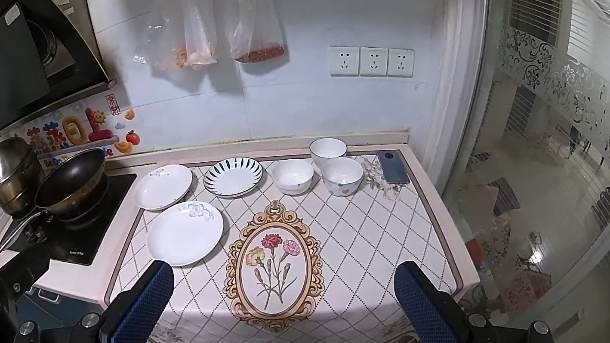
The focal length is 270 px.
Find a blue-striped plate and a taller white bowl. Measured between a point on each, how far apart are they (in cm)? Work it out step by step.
Blue-striped plate: at (234, 176), depth: about 80.1 cm
Taller white bowl: at (328, 149), depth: about 77.4 cm
Difference across the image: about 29.2 cm
Depth difference = 80.1 - 77.4 = 2.7 cm
Distance = sqrt(difference across the image^2 + depth difference^2) = sqrt(29.2^2 + 2.7^2) = 29.3 cm
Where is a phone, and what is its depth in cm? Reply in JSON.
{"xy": [392, 161], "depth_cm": 78.6}
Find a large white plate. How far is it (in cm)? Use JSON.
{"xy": [185, 232], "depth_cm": 63.8}
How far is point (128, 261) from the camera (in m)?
0.58
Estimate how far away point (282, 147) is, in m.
0.88
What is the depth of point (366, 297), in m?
0.48
